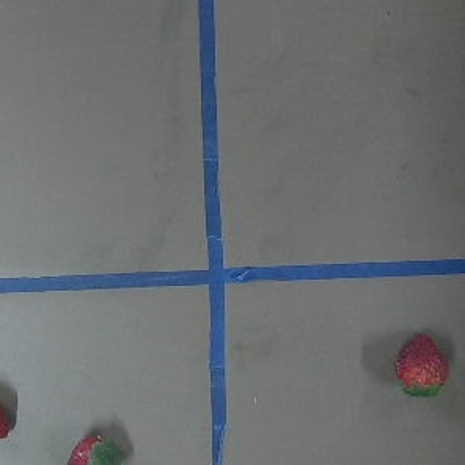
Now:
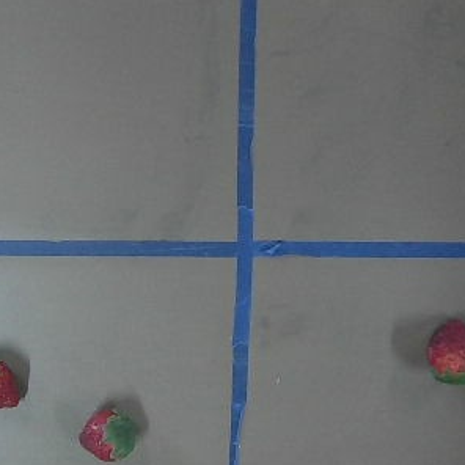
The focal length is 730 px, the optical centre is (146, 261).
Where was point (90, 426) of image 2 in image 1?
[76, 453]
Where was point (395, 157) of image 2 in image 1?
[354, 183]
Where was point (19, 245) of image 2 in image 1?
[2, 283]
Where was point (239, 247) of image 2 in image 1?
[210, 275]
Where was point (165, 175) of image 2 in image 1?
[137, 210]
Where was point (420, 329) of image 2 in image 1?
[389, 345]
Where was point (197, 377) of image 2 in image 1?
[177, 401]
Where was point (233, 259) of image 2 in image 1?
[205, 287]
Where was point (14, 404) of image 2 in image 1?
[3, 435]
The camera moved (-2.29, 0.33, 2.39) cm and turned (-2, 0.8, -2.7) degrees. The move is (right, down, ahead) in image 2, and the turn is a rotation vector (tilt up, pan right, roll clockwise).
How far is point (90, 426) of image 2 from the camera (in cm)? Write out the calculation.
Match in image 1: (76, 453)
Lens distortion: small
Without the rotation = (76, 453) rotated by (2, -0.8, 2.7) degrees = (58, 423)
Disparity in x = 58 - 90 = -32 px
Pixels from centre = 58 - 146 = -88 px
Depth = (focal length × move right - pixels from centre × move ahead) / disparity = (730 × (-2.29) - (-88) × 2.39) / (-32) = (-1671.7 - (-210.32)) / (-32) = -1461.38 / (-32) = 45.7 cm
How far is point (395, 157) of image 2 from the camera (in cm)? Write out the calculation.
Match in image 1: (354, 183)
Lens distortion: small
Without the rotation = (354, 183) rotated by (2, -0.8, 2.7) degrees = (348, 167)
Disparity in x = 348 - 395 = -47 px
Pixels from centre = 348 - 146 = 202 px
Depth = (focal length × move right - pixels from centre × move ahead) / disparity = (730 × (-2.29) - 202 × 2.39) / (-47) = (-1671.7 - 482.78) / (-47) = -2154.48 / (-47) = 45.8 cm
